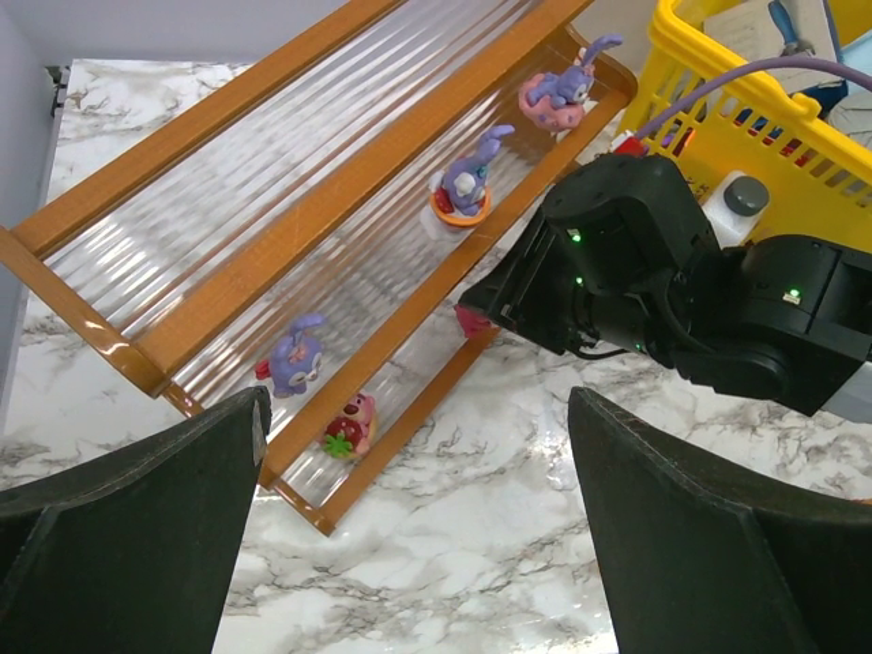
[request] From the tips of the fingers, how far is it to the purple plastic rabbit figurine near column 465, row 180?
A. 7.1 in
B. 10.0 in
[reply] B
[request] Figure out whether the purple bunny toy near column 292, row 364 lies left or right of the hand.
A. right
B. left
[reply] B
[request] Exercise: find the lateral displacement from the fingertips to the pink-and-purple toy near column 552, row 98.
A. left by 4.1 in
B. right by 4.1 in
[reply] B
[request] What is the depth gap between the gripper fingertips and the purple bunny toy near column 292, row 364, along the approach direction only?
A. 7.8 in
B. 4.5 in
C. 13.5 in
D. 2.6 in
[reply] B
